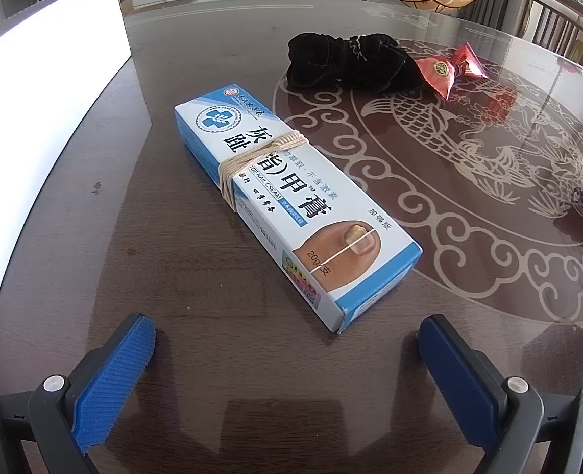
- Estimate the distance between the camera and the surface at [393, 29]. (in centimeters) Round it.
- 33 cm
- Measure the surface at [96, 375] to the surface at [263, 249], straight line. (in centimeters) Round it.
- 9 cm
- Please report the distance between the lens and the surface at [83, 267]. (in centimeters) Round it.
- 14 cm
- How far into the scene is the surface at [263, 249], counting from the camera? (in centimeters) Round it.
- 14 cm
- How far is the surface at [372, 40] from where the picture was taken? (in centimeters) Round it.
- 20 cm
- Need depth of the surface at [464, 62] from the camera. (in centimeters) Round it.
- 23 cm
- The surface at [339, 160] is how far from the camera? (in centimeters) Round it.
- 18 cm
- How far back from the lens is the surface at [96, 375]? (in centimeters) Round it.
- 7 cm
